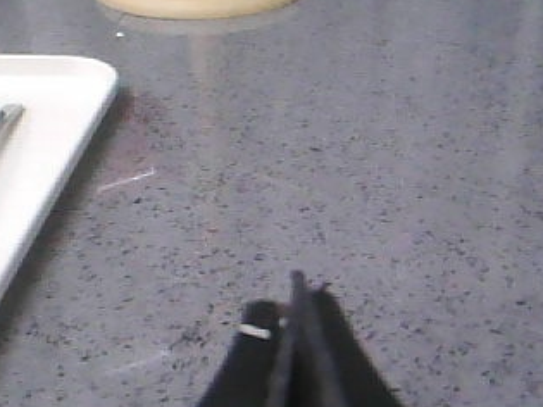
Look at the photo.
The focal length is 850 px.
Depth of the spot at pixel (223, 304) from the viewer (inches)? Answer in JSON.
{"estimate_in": 10.7}
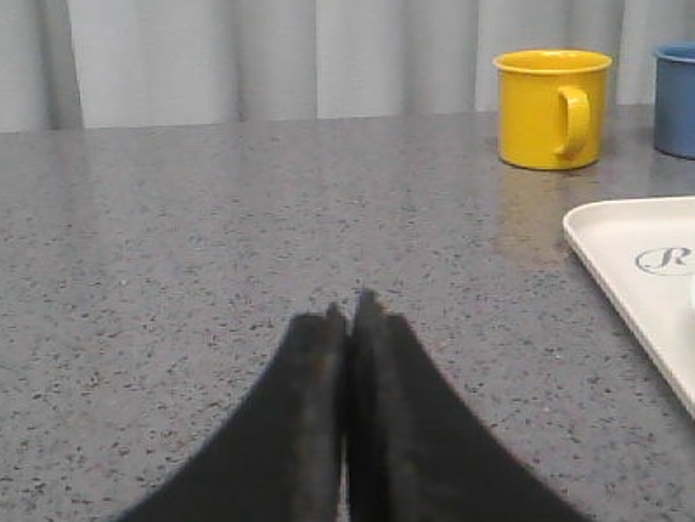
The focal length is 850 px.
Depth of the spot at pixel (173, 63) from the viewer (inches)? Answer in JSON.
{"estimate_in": 27.2}
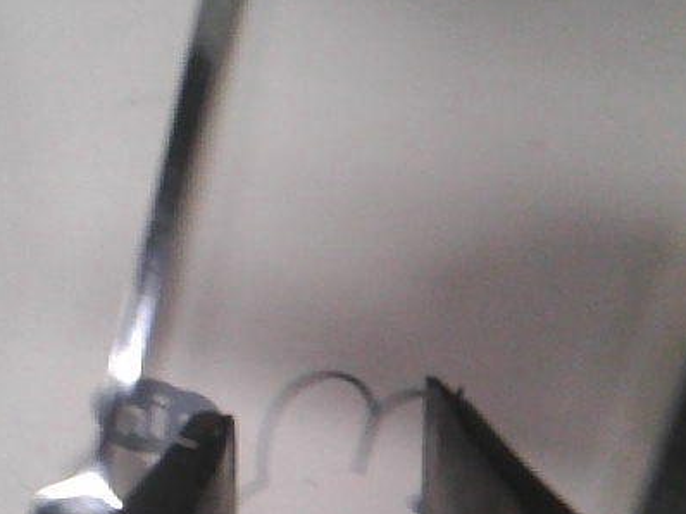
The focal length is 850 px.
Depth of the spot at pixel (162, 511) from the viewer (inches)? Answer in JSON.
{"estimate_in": 3.4}
